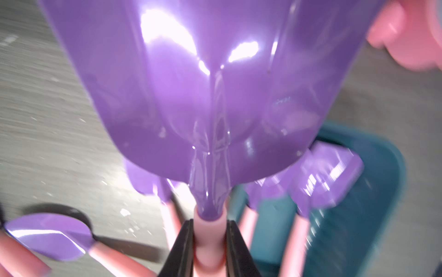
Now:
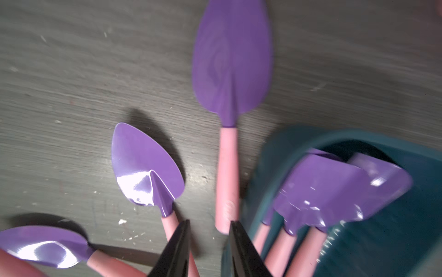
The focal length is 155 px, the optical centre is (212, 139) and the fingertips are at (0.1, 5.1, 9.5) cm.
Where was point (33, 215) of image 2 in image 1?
[47, 205]
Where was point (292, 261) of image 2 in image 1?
[284, 250]
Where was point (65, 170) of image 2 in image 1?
[82, 163]
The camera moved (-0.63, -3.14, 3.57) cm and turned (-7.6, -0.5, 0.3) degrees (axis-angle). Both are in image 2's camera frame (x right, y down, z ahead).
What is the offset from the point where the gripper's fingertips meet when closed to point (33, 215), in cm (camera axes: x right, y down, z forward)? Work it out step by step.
In image 1: (47, 205)
Lens distortion: small
With the camera's turn undone = (47, 205) rotated by (7.6, 0.5, -0.3) degrees = (58, 182)
Shift in y = 182 - 215 = -33 px
Pixels from centre = 182 - 139 = 43 px
Depth = (focal length * move down - pixels from centre * move ahead) / shift = (155 * (-3.14) - 43 * 3.57) / (-33) = (-486.7 - 153.51) / (-33) = -640.21 / (-33) = 19.4 cm
Right of the camera: about -22.6 cm
Down from the camera: about 8.8 cm
Offset = (right, down, depth) - fingertips = (-22.6, 8.8, 19.4) - (0.1, 5.1, 9.5) = (-22.7, 3.7, 9.9) cm
If I closed now, would that point be between the fingertips? no
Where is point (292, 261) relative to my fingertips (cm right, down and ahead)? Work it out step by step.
In image 1: (284, 250)
Lens distortion: small
With the camera's turn undone = (284, 250) rotated by (7.6, 0.5, -0.3) degrees = (280, 221)
Shift in y = 221 - 261 = -40 px
Pixels from centre = 221 - 139 = 82 px
Depth = (focal length * move down - pixels from centre * move ahead) / shift = (155 * (-3.14) - 82 * 3.57) / (-40) = (-486.7 - 292.74) / (-40) = -779.44 / (-40) = 19.5 cm
Right of the camera: about 10.1 cm
Down from the camera: about 14.3 cm
Offset = (right, down, depth) - fingertips = (10.1, 14.3, 19.5) - (0.1, 5.1, 9.5) = (10.0, 9.2, 10.0) cm
If I closed now, would that point be between the fingertips? no
